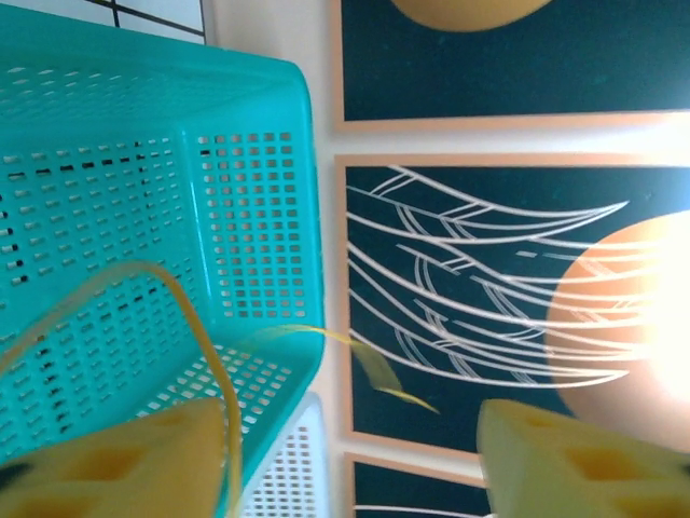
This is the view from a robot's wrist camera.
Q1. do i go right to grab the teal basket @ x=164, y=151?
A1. No

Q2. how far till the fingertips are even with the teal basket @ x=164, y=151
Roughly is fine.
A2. Approx. 0.26 meters.

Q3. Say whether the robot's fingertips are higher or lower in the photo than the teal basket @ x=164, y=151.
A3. Lower.

